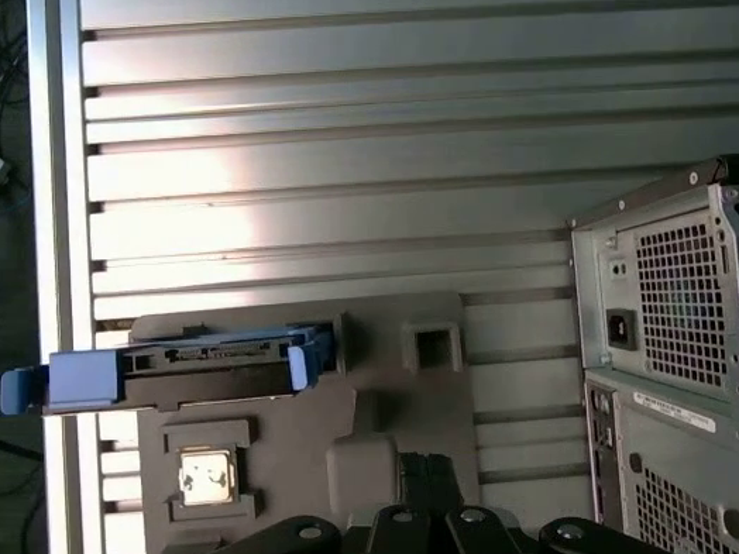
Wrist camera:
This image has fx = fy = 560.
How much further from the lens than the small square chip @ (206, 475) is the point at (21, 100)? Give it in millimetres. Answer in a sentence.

Subtracting the depth of the small square chip @ (206, 475) from that of the point at (21, 100) gives 872 mm.

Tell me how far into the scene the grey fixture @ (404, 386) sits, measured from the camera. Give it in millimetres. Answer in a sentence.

The camera's distance to the grey fixture @ (404, 386) comes out to 368 mm.

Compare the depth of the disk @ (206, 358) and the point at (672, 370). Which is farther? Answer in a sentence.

Of the two, the disk @ (206, 358) and the point at (672, 370), the farther is the point at (672, 370).

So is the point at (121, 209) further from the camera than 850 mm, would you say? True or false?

false

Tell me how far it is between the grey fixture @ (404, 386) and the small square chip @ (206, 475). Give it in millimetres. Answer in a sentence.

The straight-line distance between the grey fixture @ (404, 386) and the small square chip @ (206, 475) is 136 mm.

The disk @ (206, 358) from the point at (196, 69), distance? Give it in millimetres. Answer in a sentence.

Taking depth into account, the disk @ (206, 358) and the point at (196, 69) are 244 mm apart.

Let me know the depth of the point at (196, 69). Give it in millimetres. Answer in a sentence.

Along the camera's viewing axis, the point at (196, 69) is 383 mm out.

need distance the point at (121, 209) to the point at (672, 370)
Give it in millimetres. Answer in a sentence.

The vector from the point at (121, 209) to the point at (672, 370) has a length of 352 mm.

